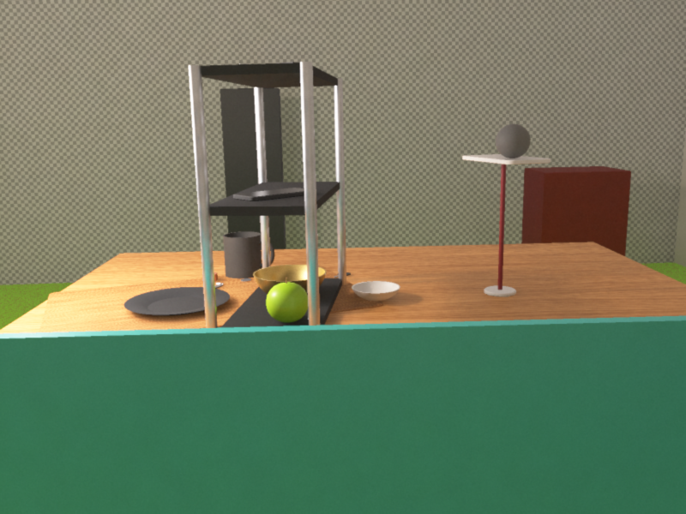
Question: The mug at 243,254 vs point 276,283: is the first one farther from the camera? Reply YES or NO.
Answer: YES.

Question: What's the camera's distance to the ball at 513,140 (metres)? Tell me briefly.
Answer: Seen from the camera, the ball at 513,140 lies at a depth of 1.24 m.

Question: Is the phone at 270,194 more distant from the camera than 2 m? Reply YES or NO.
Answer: NO.

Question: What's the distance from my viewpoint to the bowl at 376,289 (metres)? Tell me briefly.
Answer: Relative to the camera, the bowl at 376,289 sits at a depth of 1.39 m.

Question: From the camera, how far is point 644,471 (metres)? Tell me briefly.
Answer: The depth of point 644,471 is 0.88 m.

